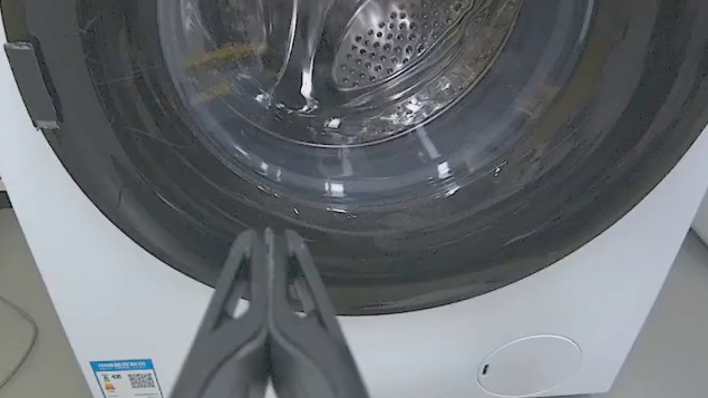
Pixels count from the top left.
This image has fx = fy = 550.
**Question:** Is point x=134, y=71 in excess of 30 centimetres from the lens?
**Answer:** yes

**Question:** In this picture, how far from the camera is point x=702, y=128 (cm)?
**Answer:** 45.2 centimetres

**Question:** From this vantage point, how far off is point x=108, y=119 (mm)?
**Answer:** 376 millimetres

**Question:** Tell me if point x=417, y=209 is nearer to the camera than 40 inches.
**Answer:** yes

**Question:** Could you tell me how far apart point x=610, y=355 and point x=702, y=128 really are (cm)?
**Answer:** 29.2 centimetres

